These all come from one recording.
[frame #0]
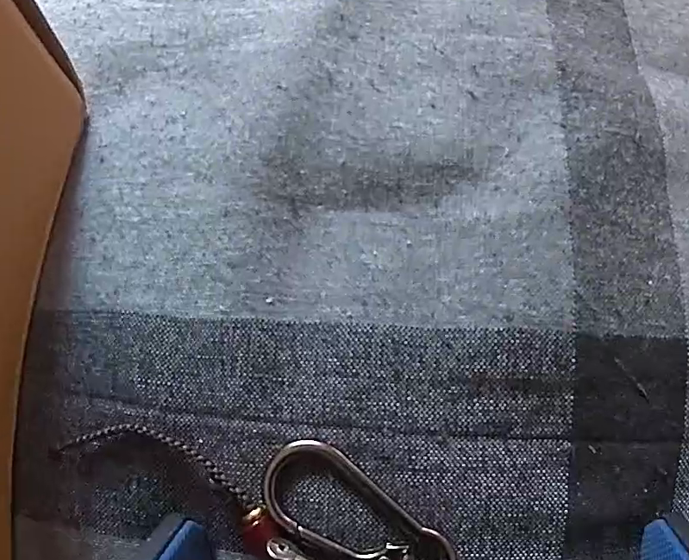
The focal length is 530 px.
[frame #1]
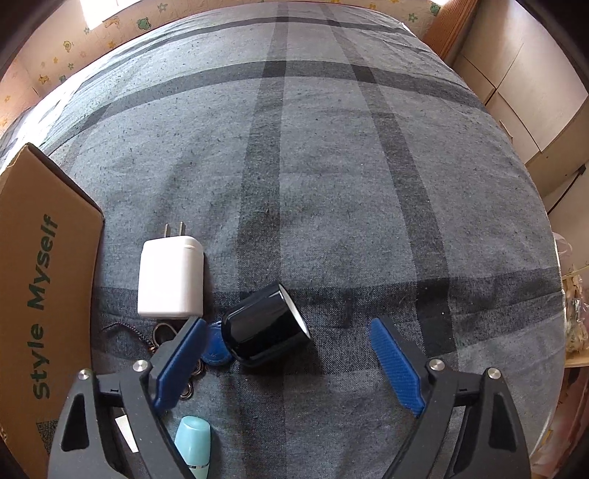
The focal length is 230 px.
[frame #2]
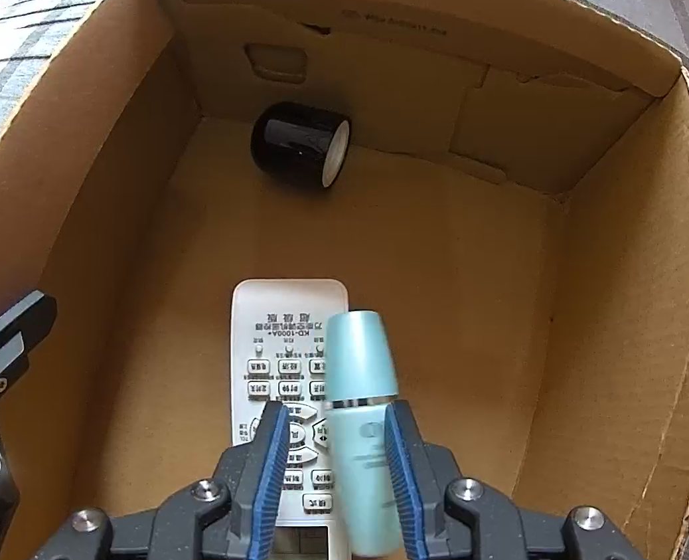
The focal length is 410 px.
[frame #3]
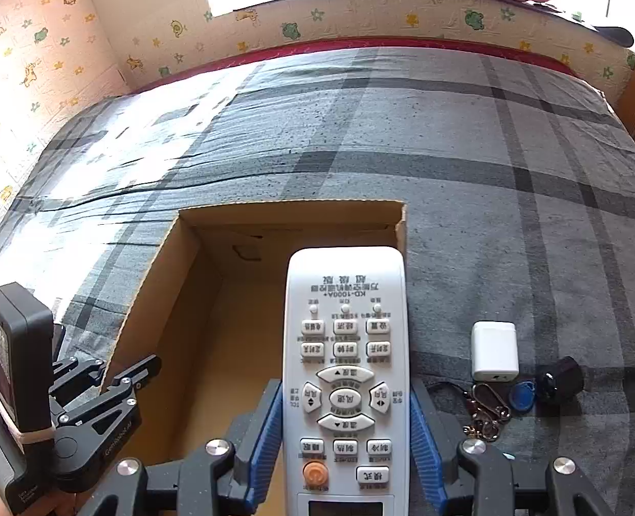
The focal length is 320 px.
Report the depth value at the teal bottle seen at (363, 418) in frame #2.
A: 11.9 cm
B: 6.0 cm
A
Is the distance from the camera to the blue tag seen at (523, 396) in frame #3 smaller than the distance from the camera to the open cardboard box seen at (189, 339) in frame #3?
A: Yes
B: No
A
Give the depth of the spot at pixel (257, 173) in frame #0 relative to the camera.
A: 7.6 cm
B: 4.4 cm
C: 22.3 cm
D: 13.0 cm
D
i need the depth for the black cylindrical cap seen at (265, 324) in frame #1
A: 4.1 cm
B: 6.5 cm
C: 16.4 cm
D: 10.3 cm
D
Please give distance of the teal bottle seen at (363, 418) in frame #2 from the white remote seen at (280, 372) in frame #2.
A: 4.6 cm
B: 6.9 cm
A
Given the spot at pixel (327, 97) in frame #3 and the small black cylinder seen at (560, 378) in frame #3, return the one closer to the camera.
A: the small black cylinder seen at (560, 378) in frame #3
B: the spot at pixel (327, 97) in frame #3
A
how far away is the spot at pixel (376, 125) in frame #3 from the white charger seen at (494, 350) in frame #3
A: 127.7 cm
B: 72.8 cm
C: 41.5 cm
C
